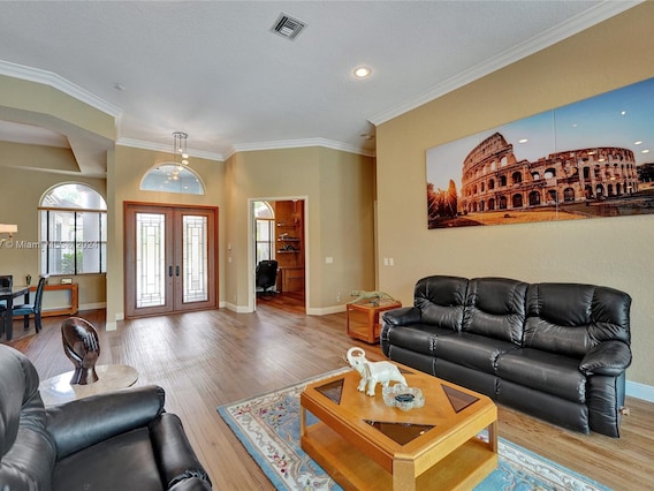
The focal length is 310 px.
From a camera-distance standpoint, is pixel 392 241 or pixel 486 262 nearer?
pixel 486 262

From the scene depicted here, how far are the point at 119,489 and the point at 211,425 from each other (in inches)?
52.6

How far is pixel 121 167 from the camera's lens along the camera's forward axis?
591cm

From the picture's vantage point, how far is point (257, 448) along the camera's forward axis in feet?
6.83

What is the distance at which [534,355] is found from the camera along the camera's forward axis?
259 centimetres

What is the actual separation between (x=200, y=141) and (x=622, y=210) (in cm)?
631

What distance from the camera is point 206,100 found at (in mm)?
4444

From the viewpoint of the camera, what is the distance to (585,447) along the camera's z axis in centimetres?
209

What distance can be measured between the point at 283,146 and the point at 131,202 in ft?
10.4

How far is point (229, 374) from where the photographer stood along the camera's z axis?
3326 millimetres

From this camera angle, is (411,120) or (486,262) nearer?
(486,262)

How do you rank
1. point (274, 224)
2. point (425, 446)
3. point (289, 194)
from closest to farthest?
point (425, 446) < point (289, 194) < point (274, 224)

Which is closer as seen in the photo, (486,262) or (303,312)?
(486,262)

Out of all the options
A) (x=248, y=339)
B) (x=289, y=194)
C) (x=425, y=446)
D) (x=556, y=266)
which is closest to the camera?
(x=425, y=446)

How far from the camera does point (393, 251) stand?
493 cm

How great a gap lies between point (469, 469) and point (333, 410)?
0.79m

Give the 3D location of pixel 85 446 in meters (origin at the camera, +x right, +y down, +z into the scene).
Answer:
(-1.11, 0.93, 1.40)

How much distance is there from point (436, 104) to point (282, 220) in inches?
251

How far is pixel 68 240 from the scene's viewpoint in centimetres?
667

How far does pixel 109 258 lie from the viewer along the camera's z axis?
16.7ft

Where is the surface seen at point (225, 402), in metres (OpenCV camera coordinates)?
(-0.90, 1.38, 2.71)

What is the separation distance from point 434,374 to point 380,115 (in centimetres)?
387

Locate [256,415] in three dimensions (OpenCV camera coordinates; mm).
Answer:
(-575, 1366, 2486)
